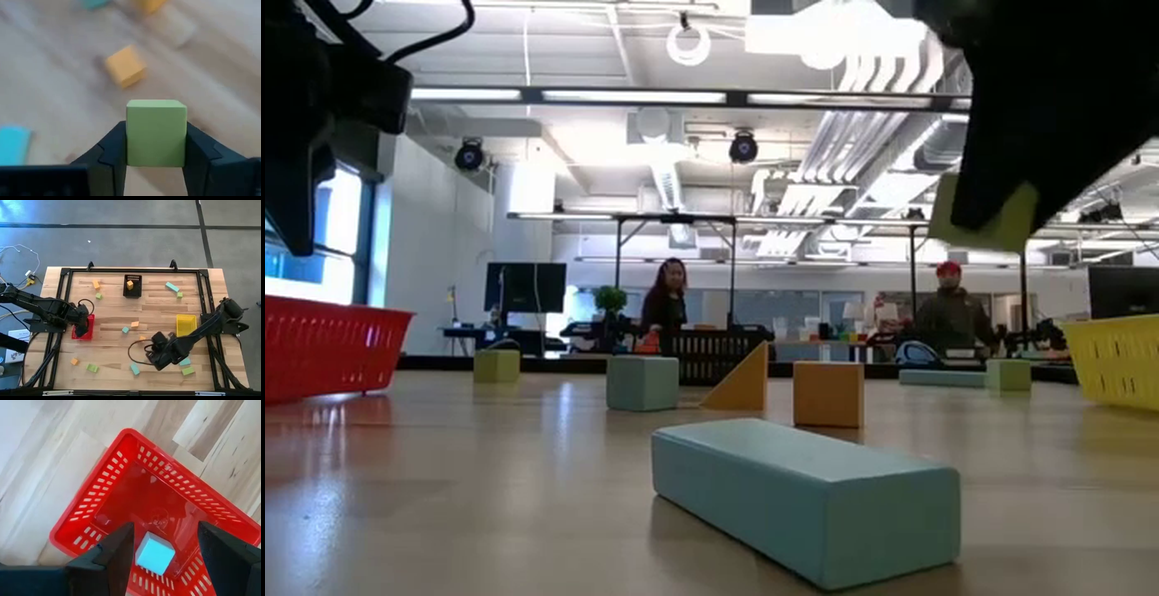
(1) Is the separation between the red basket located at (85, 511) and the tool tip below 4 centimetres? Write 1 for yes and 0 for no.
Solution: 0
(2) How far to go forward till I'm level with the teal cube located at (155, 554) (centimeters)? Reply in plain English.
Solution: Measured along the approach axis, the fingertips are short of the teal cube located at (155, 554) by 5.3 centimetres.
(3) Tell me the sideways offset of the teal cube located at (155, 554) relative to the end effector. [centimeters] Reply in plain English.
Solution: The left-right offset of the teal cube located at (155, 554) with respect to the end effector is 0.8 centimetres left.
